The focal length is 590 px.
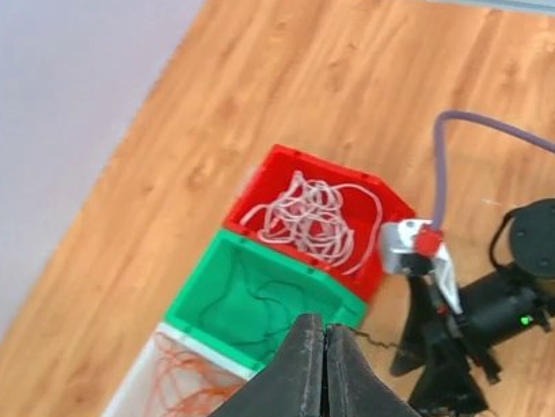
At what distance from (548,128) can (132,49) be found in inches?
22.71

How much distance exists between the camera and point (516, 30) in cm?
77.6

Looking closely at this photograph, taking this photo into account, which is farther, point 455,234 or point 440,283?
point 455,234

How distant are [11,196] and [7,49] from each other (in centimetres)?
17.3

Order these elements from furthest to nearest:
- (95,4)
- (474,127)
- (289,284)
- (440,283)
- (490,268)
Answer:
(95,4) → (474,127) → (289,284) → (490,268) → (440,283)

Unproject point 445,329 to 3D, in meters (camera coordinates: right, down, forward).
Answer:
(0.132, 0.094, 0.443)

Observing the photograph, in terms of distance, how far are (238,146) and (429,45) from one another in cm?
29.5

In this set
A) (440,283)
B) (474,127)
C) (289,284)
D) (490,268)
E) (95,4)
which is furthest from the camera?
(95,4)

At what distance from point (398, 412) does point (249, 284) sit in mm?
627

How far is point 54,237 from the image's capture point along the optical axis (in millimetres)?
825

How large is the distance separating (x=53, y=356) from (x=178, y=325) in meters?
0.224

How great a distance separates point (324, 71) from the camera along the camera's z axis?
0.839 m

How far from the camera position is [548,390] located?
0.550 m

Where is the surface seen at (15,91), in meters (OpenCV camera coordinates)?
(-0.306, -0.135, 0.730)

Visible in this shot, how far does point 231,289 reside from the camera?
70.7 centimetres

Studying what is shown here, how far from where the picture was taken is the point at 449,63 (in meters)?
0.782

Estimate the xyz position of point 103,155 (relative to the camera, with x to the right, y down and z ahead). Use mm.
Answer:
(-245, -73, 870)

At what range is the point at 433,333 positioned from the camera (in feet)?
1.460

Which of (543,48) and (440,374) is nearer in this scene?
(440,374)

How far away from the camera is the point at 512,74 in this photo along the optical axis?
744 mm

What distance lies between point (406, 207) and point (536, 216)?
9.75 inches

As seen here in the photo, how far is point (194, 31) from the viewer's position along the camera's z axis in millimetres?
957

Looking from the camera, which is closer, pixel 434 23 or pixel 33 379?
pixel 33 379
